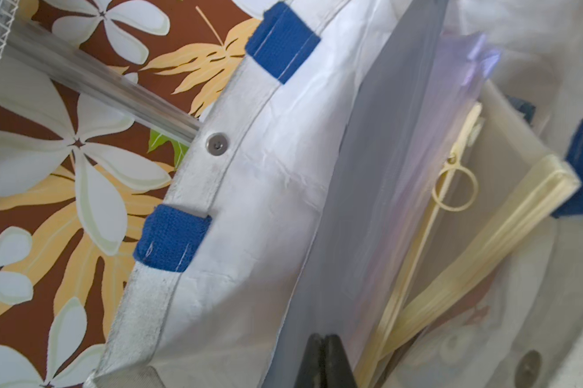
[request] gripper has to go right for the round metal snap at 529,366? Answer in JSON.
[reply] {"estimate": true}
